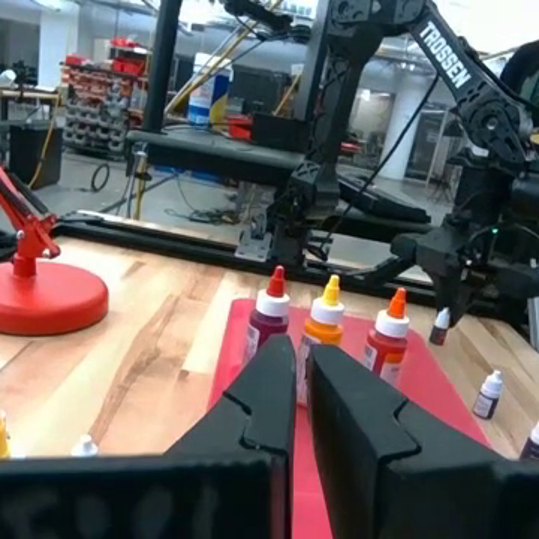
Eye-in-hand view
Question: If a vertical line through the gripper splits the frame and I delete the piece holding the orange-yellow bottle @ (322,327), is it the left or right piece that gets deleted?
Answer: right

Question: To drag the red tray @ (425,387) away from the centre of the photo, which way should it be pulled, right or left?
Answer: right

